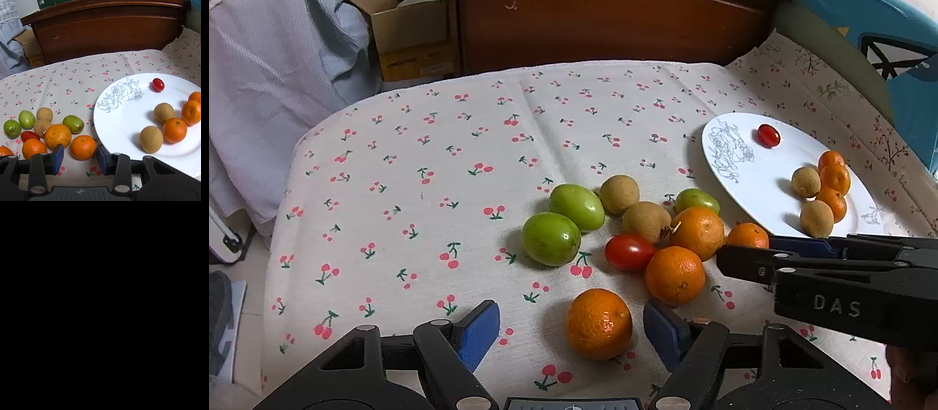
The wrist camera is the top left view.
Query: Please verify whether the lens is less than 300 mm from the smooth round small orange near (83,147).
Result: yes
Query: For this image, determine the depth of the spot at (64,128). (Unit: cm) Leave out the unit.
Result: 17.0
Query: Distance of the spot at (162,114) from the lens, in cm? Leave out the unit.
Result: 17.2
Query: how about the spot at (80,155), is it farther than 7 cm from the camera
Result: yes
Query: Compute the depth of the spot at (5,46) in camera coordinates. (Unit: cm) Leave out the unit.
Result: 47.8
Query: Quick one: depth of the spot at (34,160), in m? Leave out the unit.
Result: 0.077
